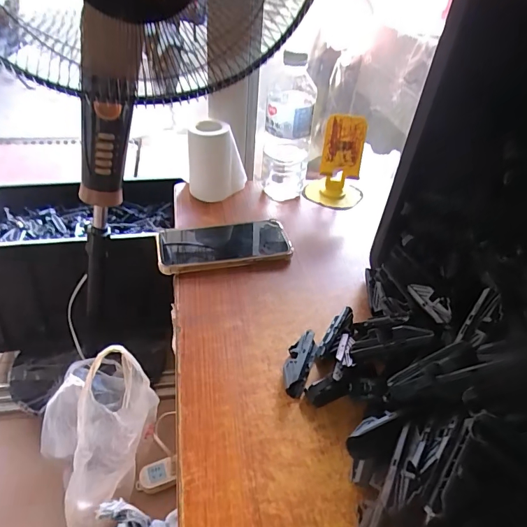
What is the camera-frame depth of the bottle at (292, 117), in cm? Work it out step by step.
Edge pixels: (297, 52), (278, 201)
Real size across the line of sight: about 22.9 cm
Size in the image = sqrt((297 - 278)^2 + (201 - 52)^2) = 150 px
Focal length: about 410 px
Distance = focal length * real size / size in the image = 410 * 22.9 / 150 = 62.6 cm
